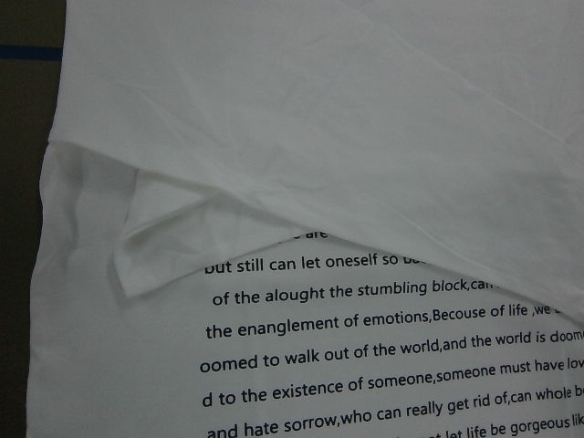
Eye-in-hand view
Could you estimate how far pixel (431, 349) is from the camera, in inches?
12.6
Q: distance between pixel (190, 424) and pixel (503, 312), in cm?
24.9
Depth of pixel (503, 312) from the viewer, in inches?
13.2
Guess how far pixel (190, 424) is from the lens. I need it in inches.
11.1
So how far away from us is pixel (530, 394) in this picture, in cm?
33.1
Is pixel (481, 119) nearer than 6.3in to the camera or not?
no
